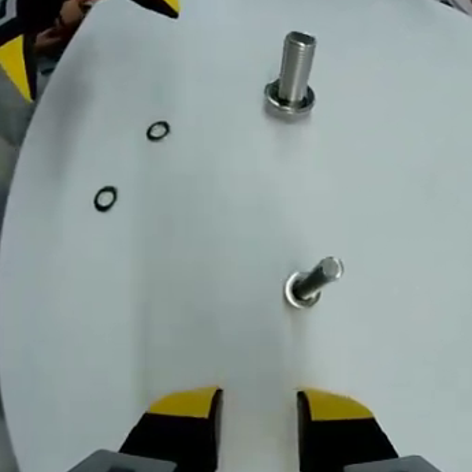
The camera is 6 in above the work surface.
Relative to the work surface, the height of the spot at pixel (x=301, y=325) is 0 in.
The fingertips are 1 in off the work surface.
